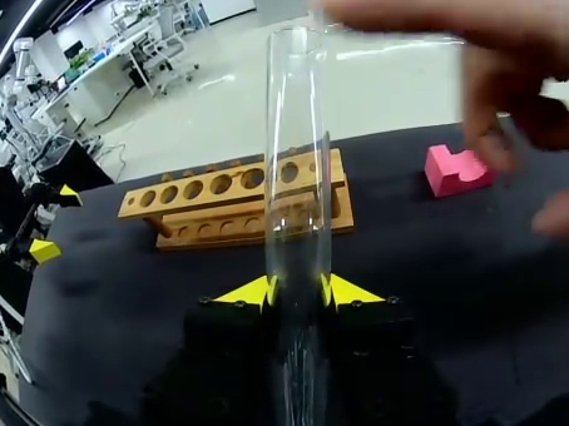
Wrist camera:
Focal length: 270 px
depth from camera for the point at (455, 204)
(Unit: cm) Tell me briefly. In camera coordinates, the point at (455, 204) has a depth of 23.8 cm.
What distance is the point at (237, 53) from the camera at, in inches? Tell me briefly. The camera is separated from the point at (237, 53) by 105.7 in.
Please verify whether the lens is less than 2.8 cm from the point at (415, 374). No.
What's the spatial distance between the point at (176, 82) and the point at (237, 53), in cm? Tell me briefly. The distance from the point at (176, 82) to the point at (237, 53) is 82.1 cm.
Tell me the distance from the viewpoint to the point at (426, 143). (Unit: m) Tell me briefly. The distance from the camera to the point at (426, 143) is 0.290 m.
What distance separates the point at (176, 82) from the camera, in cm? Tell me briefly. Along the camera's viewing axis, the point at (176, 82) is 272.1 cm out.
